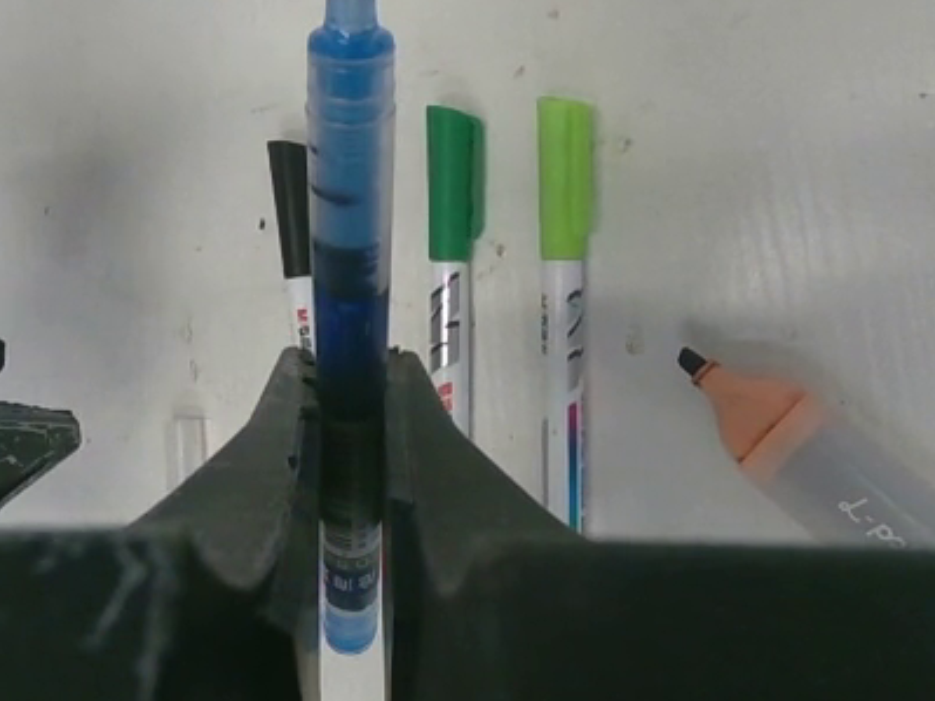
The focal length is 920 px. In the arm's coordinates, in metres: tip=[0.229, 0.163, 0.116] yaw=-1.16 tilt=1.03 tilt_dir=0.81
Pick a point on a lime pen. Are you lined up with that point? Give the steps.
Lime pen: pixel (563, 120)
Where the gripper would land, going straight down: (557, 348)
Offset right in the picture ≈ 0.003 m
Offset up in the picture ≈ 0.057 m
Picture right, in the arm's axes = (cos(yaw), sin(yaw)) = (cos(-1.16), sin(-1.16)) = (0.399, -0.917)
Picture up, in the arm's axes = (-sin(yaw), cos(yaw)) = (0.917, 0.399)
Move = offset right × picture right + offset up × picture up = 0.003 × (0.399, -0.917) + 0.057 × (0.917, 0.399) = (0.053, 0.020) m
Goal = tip + move = (0.229, 0.163) + (0.053, 0.020) = (0.282, 0.183) m
Distance to move = √(0.053² + 0.020²) = 0.057 m
Lined up (within 0.02 m)? 0.057 ≥ 0.02, so no
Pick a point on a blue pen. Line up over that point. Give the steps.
Blue pen: pixel (350, 83)
Where the gripper would land, going straight down: (557, 348)
Offset right in the picture ≈ 0.029 m, after correcting for the viewing angle (in raw pixels, the point is left of the landing spot)
Offset up in the picture ≈ 0.035 m
Picture right, in the arm's axes = (cos(yaw), sin(yaw)) = (cos(-1.16), sin(-1.16)) = (0.399, -0.917)
Picture up, in the arm's axes = (-sin(yaw), cos(yaw)) = (0.917, 0.399)
Move = offset right × picture right + offset up × picture up = 0.029 × (0.399, -0.917) + 0.035 × (0.917, 0.399) = (0.044, -0.013) m
Goal = tip + move = (0.229, 0.163) + (0.044, -0.013) = (0.273, 0.150) m
Distance to move = √(0.044² + (-0.013)²) = 0.046 m
Lined up already (within 0.02 m)? 0.046 ≥ 0.02, so no
